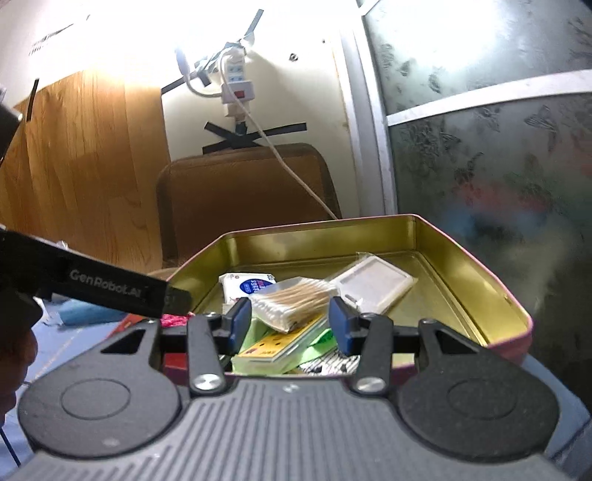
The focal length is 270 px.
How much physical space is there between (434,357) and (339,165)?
592 mm

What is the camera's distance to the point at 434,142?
0.40 metres

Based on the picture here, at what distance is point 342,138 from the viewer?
60.5 centimetres

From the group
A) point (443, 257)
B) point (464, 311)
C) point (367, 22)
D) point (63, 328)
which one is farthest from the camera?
point (367, 22)

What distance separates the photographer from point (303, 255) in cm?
43.1

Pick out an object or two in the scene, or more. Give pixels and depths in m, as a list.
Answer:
- yellow card (273, 345): 0.207 m

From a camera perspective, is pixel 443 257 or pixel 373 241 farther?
pixel 373 241

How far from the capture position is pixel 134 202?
0.55 m

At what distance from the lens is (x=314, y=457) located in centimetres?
3.6

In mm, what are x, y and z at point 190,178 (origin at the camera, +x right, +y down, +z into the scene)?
(-200, -119, 534)

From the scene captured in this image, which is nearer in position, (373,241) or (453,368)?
(453,368)

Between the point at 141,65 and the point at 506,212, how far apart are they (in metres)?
0.75

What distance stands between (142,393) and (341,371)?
0.16m

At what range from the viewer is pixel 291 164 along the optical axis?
1.781ft

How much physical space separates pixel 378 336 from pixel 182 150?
22.67 inches

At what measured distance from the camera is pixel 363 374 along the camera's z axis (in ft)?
0.20

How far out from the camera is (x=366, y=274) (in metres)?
0.32

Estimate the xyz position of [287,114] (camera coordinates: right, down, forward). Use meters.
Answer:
(-0.001, -0.274, 0.574)
